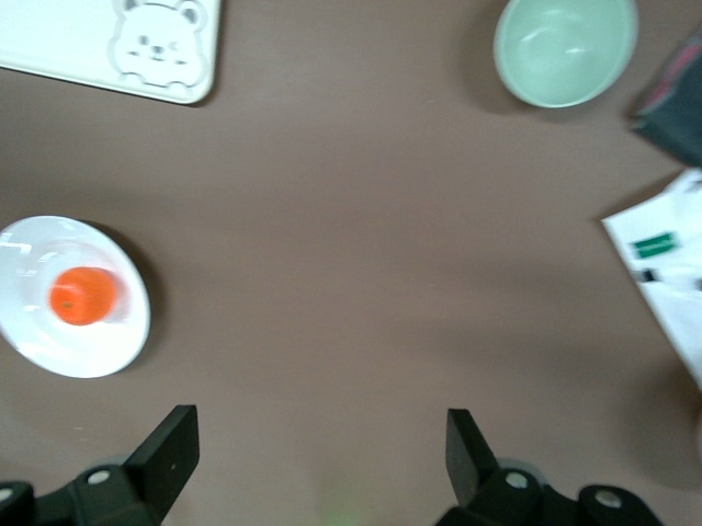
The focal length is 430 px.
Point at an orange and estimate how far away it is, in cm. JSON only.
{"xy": [82, 297], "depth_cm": 51.8}
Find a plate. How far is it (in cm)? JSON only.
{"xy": [38, 253], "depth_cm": 56.0}
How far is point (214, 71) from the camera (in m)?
0.487
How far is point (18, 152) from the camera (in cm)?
54.1
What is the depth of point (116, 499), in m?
0.097
